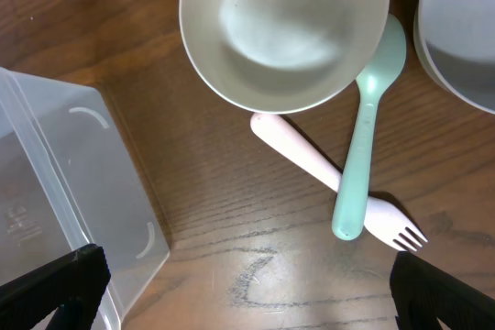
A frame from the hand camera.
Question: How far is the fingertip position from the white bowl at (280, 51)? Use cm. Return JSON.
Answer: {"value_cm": 17.0}

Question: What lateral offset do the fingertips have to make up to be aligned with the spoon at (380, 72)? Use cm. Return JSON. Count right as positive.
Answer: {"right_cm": 9.1}

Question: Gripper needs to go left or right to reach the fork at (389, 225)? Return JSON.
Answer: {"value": "right"}

